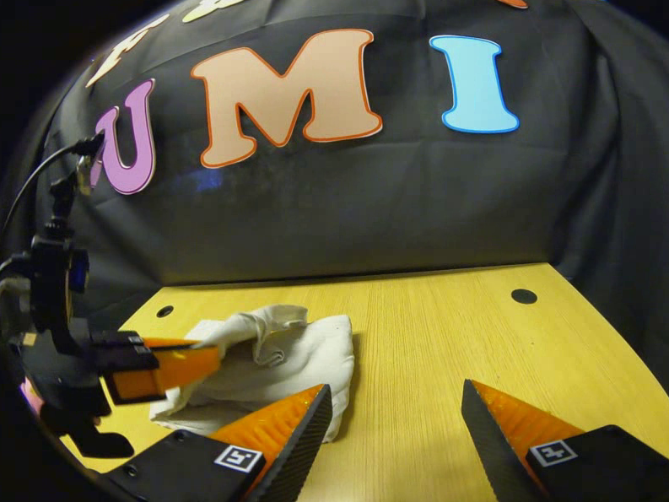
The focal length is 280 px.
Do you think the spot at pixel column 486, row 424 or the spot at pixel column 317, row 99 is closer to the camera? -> spot at pixel column 486, row 424
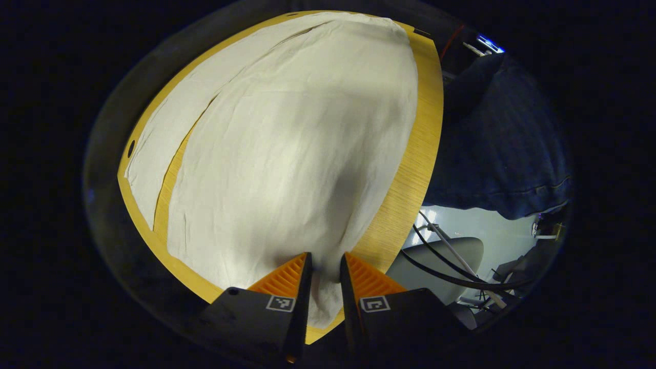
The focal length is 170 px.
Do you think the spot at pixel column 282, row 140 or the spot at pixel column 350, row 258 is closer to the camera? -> spot at pixel column 350, row 258
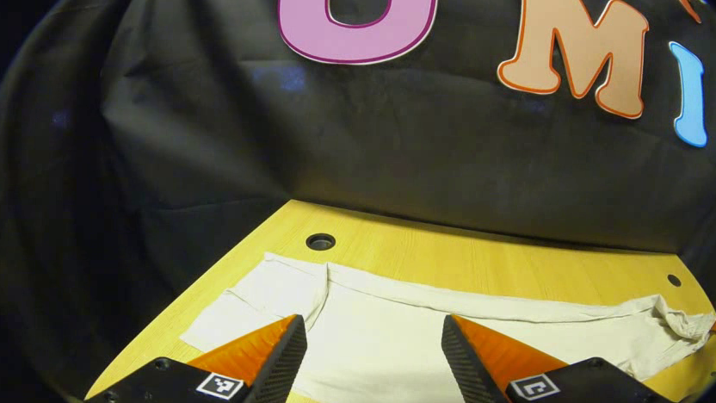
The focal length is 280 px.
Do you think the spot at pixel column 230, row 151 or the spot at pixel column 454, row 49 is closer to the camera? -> spot at pixel column 454, row 49
